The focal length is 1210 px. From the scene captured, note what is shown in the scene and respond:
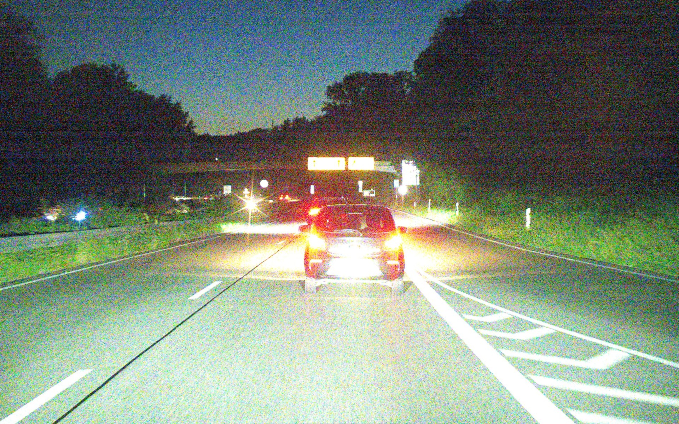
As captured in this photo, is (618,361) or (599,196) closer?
(618,361)

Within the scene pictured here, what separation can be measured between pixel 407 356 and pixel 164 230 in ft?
101

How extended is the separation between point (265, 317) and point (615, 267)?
13.2m

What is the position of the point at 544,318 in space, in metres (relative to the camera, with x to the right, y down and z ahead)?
(2.76, 1.48, 16.17)

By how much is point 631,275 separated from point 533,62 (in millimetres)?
19499

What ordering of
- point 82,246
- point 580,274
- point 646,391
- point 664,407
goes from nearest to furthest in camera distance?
1. point 664,407
2. point 646,391
3. point 580,274
4. point 82,246

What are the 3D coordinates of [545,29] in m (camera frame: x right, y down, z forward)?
(7.33, -6.22, 42.59)

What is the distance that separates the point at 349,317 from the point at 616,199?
87.7ft

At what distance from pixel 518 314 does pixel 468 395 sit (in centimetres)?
729

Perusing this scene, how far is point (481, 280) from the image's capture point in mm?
23199

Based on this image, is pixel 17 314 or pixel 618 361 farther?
pixel 17 314

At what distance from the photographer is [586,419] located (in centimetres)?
865

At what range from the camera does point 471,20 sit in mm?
78002

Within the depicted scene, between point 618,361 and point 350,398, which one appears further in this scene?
point 618,361

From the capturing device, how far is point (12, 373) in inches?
416

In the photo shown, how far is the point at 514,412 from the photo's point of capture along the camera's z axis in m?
8.90

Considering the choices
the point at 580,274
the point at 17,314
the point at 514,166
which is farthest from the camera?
the point at 514,166

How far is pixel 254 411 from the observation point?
8.69 metres

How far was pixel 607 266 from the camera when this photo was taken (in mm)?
26958

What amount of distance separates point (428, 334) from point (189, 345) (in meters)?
2.96

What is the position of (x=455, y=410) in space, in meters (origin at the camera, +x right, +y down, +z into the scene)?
(0.87, 1.49, 8.98)

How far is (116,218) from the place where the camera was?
123 feet

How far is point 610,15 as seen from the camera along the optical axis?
3832 centimetres
